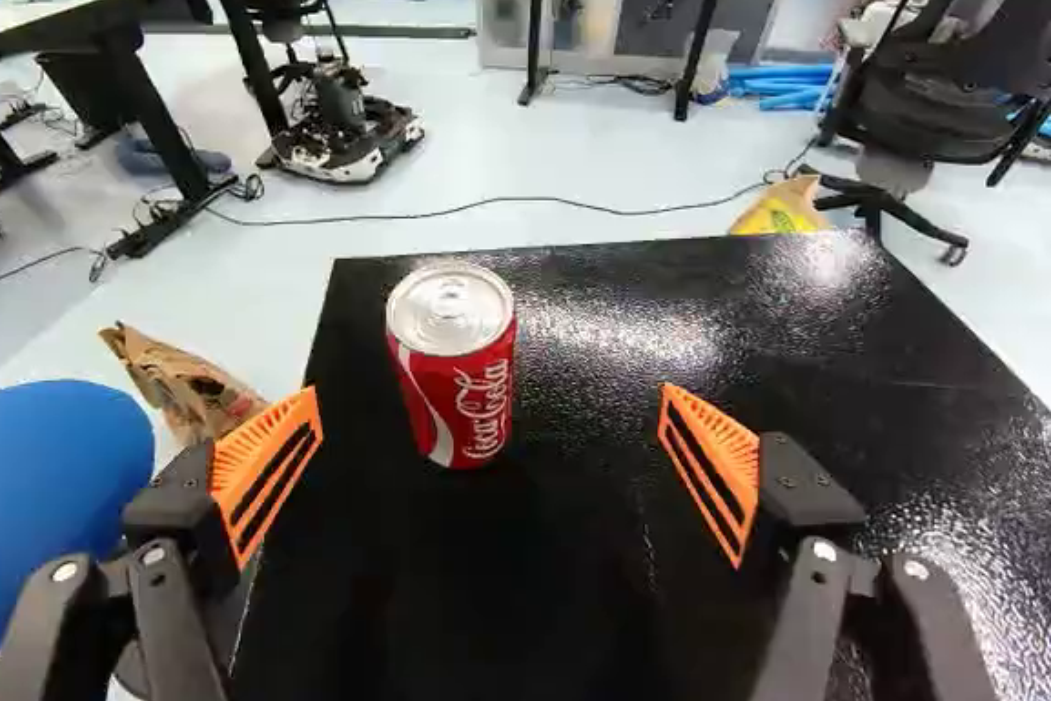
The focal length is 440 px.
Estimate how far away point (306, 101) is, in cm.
227.2
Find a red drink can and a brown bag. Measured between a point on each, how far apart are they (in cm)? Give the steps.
Red drink can: at (450, 312), depth ≈ 19.0 cm
Brown bag: at (203, 401), depth ≈ 87.1 cm
Difference in the image plane ≈ 58.6 cm
Depth difference = 87.1 - 19.0 = 68.1 cm
Total distance = √(difference in the image plane² + depth difference²) = √(58.6² + 68.1²) = 89.8 cm
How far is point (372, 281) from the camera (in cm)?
35.8
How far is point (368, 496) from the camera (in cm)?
23.4
